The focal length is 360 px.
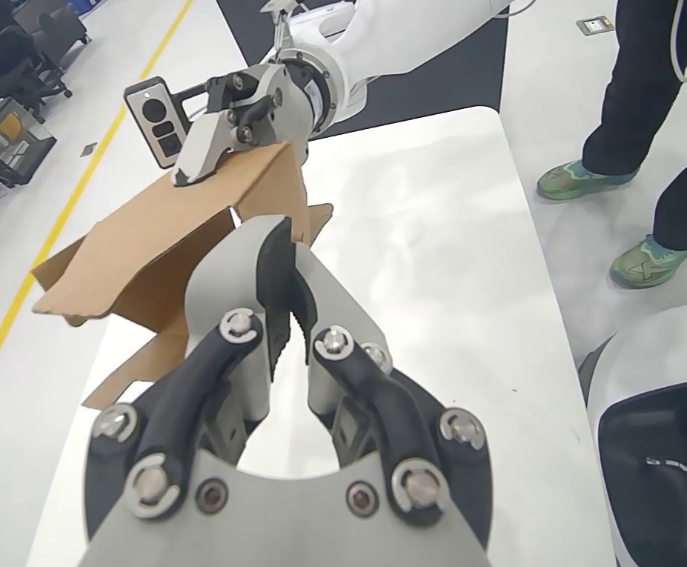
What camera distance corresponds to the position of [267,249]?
101 millimetres

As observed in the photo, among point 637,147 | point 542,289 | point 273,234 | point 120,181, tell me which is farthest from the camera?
point 120,181

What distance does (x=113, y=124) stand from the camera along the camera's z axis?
7.149 ft

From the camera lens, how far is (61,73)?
112.99 inches

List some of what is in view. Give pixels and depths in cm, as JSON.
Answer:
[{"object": "carton", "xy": [159, 239], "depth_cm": 12.9}, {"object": "bare worktop", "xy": [433, 270], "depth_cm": 43.0}]

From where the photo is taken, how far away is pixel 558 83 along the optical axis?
4.609 feet

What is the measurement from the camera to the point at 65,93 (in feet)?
8.841

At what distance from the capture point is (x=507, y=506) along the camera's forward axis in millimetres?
321

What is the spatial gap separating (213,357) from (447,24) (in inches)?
12.27

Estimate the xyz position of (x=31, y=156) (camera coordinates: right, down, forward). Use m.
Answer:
(-2.276, -0.920, 2.151)

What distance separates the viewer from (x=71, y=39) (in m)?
3.017

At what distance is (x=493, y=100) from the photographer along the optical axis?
1134 millimetres

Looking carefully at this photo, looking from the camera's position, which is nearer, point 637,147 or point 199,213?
point 199,213

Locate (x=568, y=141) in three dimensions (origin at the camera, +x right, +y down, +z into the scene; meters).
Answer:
(0.777, -0.490, 1.279)

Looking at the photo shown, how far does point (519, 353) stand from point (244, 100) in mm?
335

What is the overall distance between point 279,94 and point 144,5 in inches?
190.29

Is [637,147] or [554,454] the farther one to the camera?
[637,147]

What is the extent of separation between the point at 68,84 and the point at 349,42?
406.2 centimetres
